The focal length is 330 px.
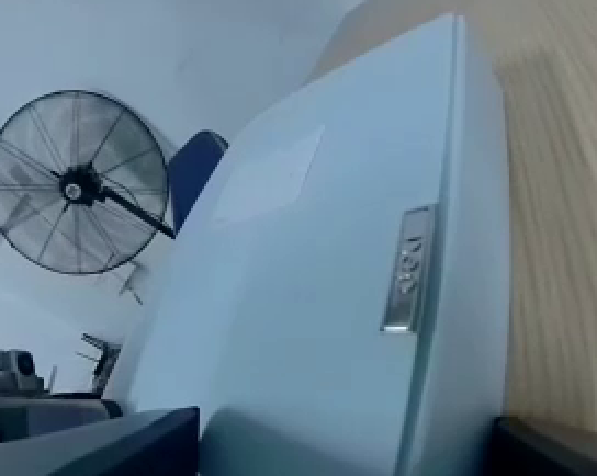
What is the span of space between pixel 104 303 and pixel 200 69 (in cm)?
268.7

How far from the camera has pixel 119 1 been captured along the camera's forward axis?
1000mm

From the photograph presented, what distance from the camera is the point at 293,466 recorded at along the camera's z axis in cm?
7.0

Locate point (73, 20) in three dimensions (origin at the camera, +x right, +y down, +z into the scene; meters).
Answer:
(-0.914, -0.864, 1.097)

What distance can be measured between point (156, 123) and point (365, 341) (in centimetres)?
162.6

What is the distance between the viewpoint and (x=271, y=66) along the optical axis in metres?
1.074

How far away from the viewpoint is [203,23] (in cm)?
100.4

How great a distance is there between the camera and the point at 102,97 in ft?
4.453

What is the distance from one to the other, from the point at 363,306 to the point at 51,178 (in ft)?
6.279

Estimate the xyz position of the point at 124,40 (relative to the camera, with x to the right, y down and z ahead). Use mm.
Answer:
(-681, -755, 1132)

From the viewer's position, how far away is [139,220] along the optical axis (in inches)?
66.65

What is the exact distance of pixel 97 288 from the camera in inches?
116.35

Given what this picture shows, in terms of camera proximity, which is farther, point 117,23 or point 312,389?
point 117,23

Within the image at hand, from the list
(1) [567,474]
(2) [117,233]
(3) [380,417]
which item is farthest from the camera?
(2) [117,233]

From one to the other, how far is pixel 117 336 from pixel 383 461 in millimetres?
3640

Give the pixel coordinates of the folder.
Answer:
[306, 253]

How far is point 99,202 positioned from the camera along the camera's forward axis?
5.245 ft

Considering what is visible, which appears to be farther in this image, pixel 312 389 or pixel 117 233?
pixel 117 233
